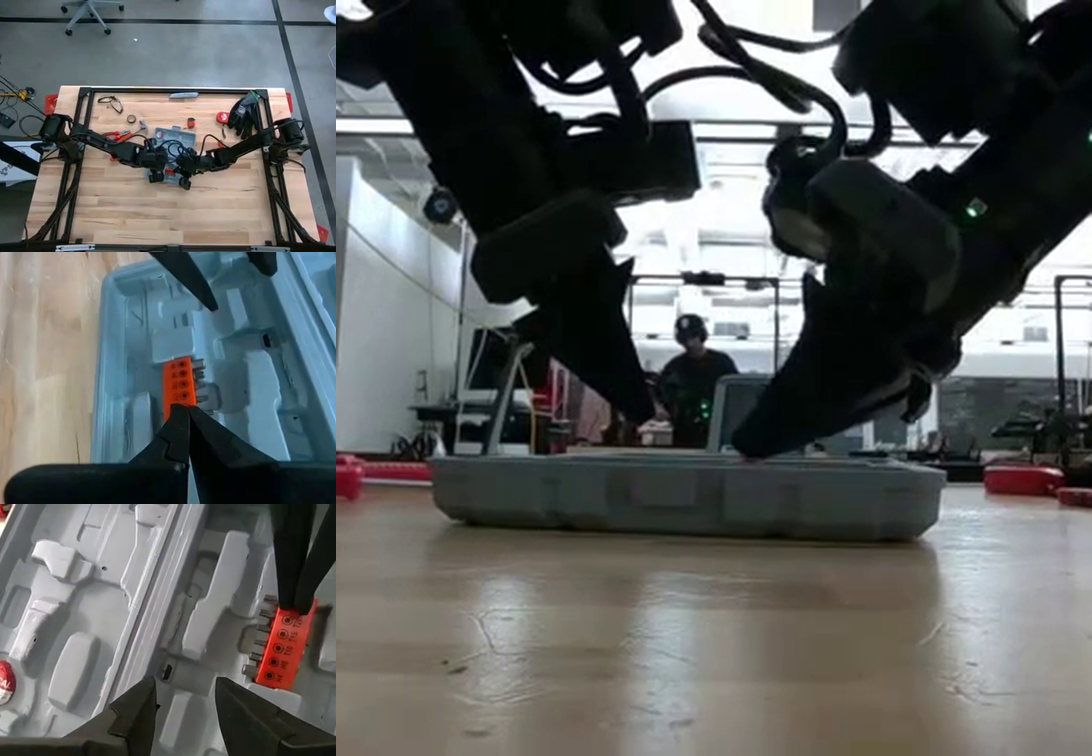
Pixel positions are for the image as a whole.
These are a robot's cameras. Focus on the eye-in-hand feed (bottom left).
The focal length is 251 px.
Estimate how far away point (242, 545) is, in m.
0.141
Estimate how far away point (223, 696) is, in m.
0.095
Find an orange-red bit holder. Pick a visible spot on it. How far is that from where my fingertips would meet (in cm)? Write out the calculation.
Where the fingertips would meet: at (185, 689), depth: about 11.0 cm
Orange-red bit holder: at (282, 651), depth: about 12.4 cm
Ahead = object depth - fingertip depth = 12.4 - 11.0 = 1.4 cm
Right of the fingertips: about 5.0 cm
Down from the fingertips: about -1.6 cm
Total distance = sqrt(ahead^2 + right^2 + down^2) = sqrt(1.4^2 + 5.0^2 + (-1.6)^2) = 5.4 cm
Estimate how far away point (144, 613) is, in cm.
13.7
